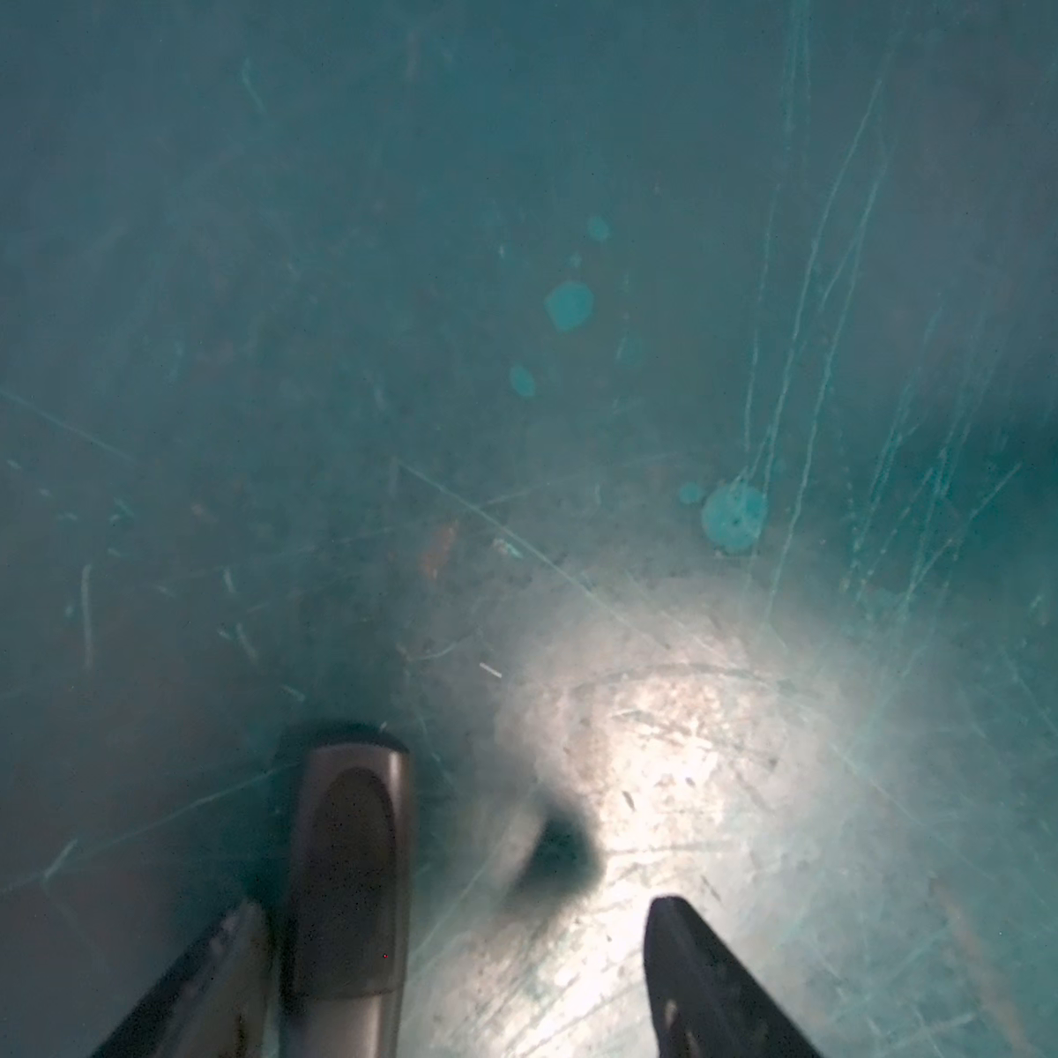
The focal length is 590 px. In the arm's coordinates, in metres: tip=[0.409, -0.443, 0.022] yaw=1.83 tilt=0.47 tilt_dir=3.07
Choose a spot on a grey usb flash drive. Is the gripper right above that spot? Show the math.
Grey usb flash drive: at (352, 880)
Going straight down, the gripper lands at: (462, 880)
Offset right in the picture: about -0.018 m
Offset up in the picture: about 0.004 m
Picture right, in the arm's axes = (cos(yaw), sin(yaw)) = (cos(1.83), sin(1.83)) = (-0.256, 0.967)
Picture up, in the arm's axes = (-sin(yaw), cos(yaw)) = (-0.967, -0.256)
Move = offset right * picture right + offset up * picture up = -0.018 * (-0.256, 0.967) + 0.004 * (-0.967, -0.256) = (0.001, -0.018) m
New position = tip + move = (0.409, -0.443) + (0.001, -0.018) = (0.410, -0.461) m
Length of the move = sqrt(0.001^2 + (-0.018)^2) = 0.018 m
Lined up (within 0.02 m)? 0.018 < 0.02, so yes
